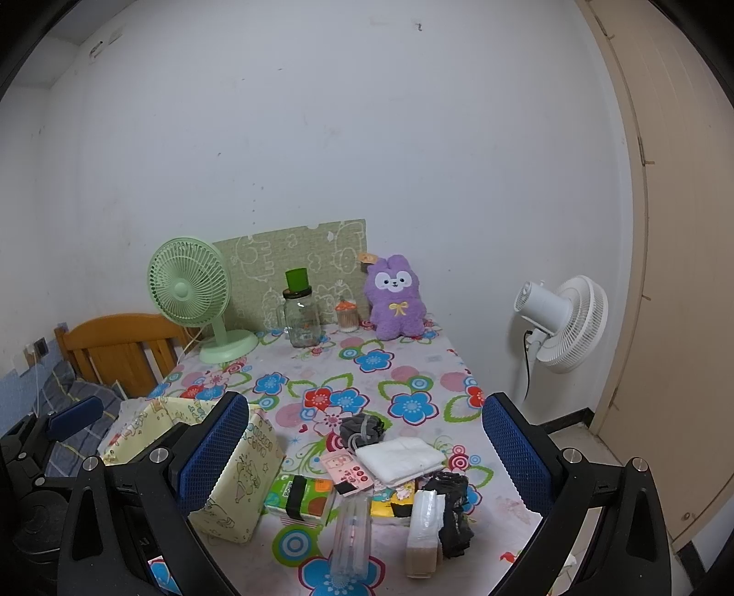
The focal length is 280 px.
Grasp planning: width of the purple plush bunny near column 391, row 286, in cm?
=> 11.9 cm.
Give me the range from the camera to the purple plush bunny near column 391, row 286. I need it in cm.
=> 68.2 cm.
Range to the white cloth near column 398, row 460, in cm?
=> 28.7 cm.
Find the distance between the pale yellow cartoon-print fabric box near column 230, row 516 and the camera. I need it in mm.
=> 201 mm.
